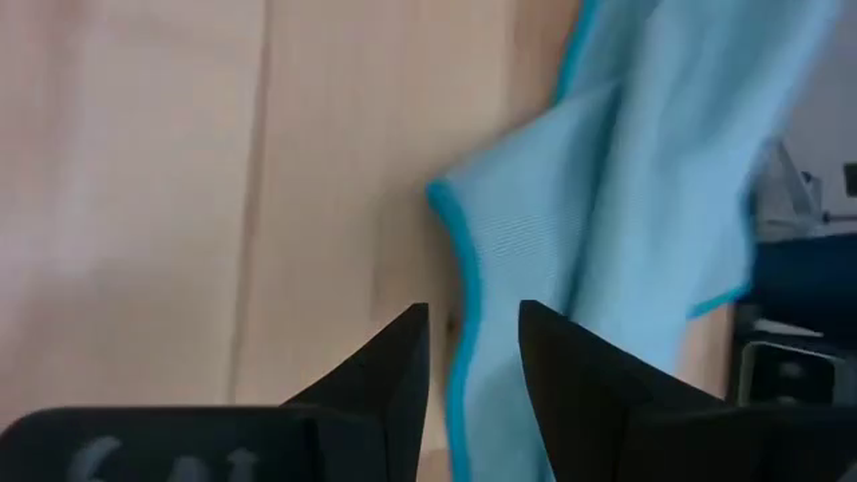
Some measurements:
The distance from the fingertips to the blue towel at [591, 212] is 0.107 meters.
